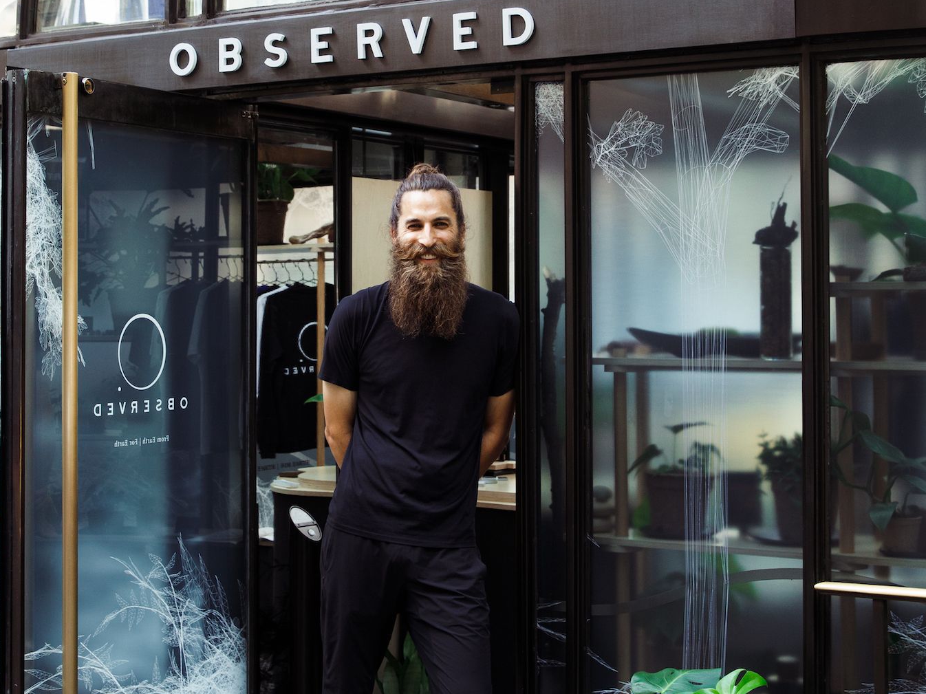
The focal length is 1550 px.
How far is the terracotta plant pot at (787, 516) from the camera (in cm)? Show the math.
Edge pixels: (787, 479), (787, 544)
Physical size ~ 17.8 cm
Apparent size = 544 - 479 = 65 px
Depth = focal length * physical size / apparent size = 1550 * 17.8 / 65 = 424.5 cm
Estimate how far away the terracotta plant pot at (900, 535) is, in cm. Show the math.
Edge pixels: (879, 535), (919, 535)
Physical size ~ 10.9 cm
Apparent size = 919 - 879 = 40 px
Depth = focal length * physical size / apparent size = 1550 * 10.9 / 40 = 422.4 cm
